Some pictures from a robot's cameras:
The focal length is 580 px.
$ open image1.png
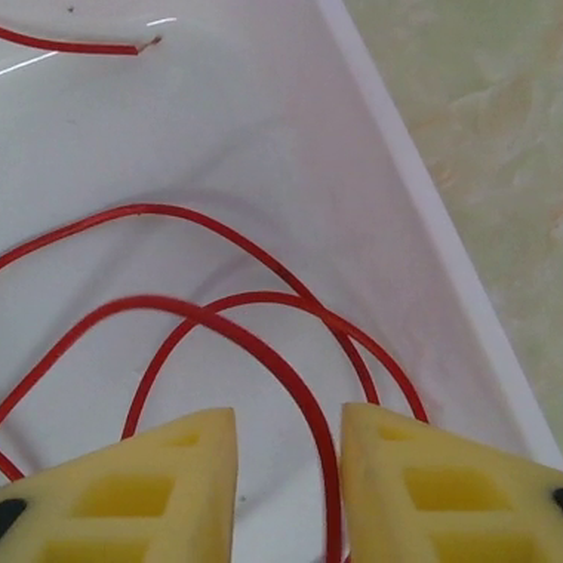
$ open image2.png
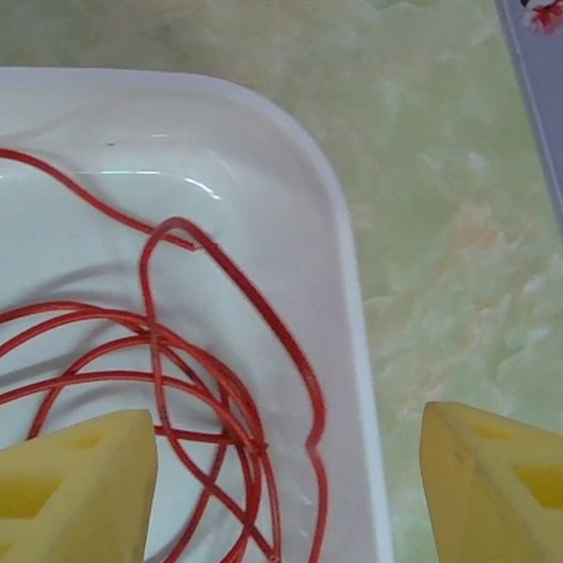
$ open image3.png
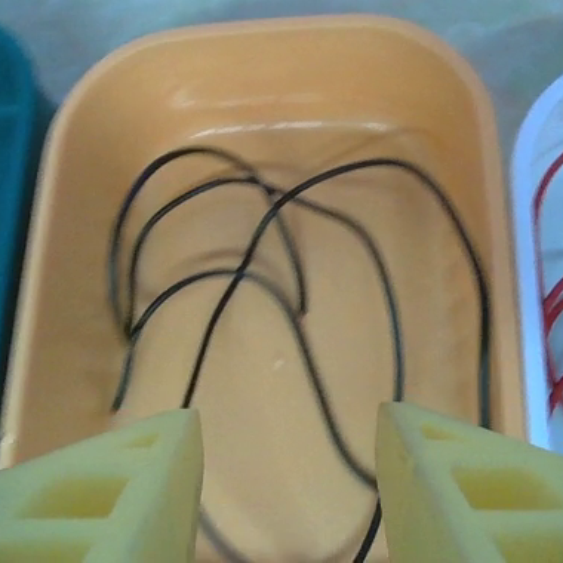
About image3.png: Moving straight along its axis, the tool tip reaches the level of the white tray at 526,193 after 10.0 cm.
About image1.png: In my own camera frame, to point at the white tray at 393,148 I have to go up.
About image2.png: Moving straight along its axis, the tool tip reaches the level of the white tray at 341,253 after 8.8 cm.
